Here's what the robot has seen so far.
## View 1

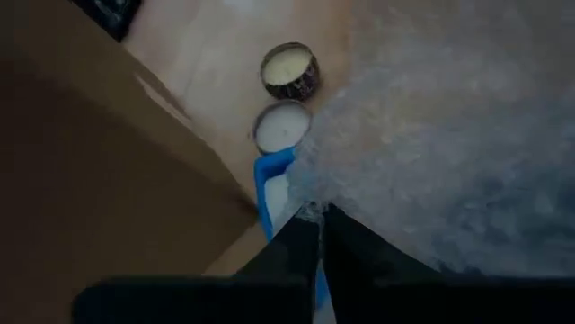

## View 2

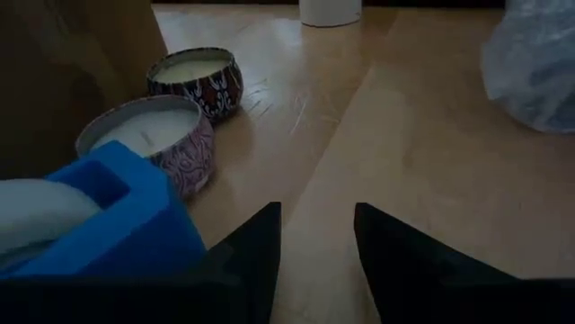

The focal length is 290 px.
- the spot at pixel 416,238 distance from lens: 75 mm
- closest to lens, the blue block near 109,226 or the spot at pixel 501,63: The blue block near 109,226
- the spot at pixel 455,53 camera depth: 254 mm
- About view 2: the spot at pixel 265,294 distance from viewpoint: 75 mm
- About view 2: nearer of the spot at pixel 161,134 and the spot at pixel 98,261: The spot at pixel 98,261
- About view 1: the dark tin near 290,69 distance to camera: 302 mm
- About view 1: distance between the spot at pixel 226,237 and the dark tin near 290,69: 178 mm
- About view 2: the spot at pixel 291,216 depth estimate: 138 mm
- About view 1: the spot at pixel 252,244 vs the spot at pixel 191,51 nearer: The spot at pixel 252,244
